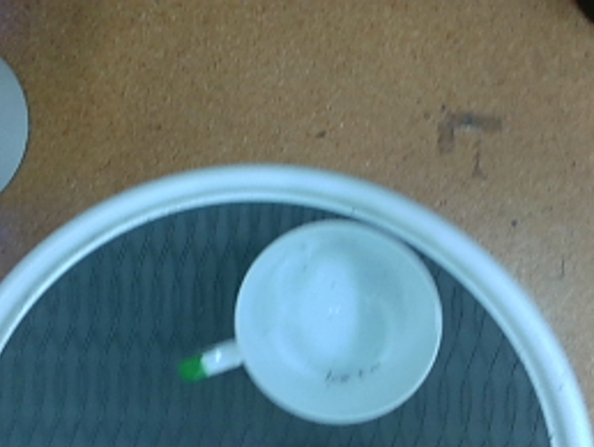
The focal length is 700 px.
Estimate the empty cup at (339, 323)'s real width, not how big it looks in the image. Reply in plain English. For the empty cup at (339, 323), the width is 7.2 cm.
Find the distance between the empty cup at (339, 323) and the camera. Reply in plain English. The camera is separated from the empty cup at (339, 323) by 31.7 cm.
